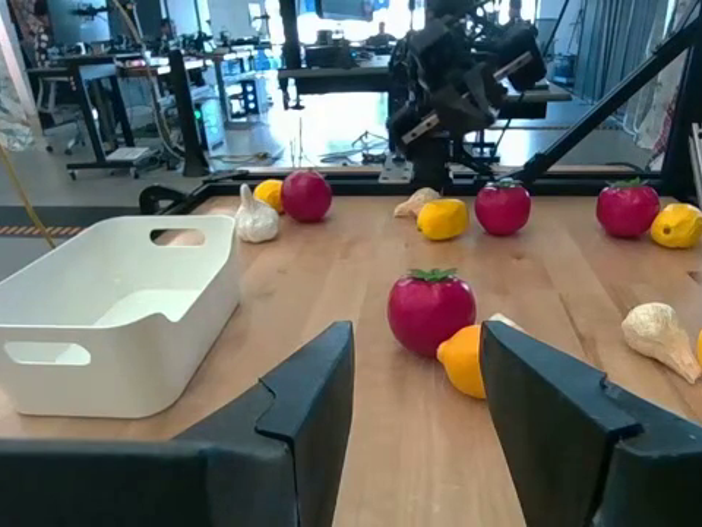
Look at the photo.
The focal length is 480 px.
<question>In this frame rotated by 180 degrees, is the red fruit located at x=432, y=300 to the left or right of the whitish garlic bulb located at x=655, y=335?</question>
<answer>Right.</answer>
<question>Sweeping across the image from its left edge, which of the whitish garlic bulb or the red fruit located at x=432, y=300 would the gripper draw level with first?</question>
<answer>The red fruit.</answer>
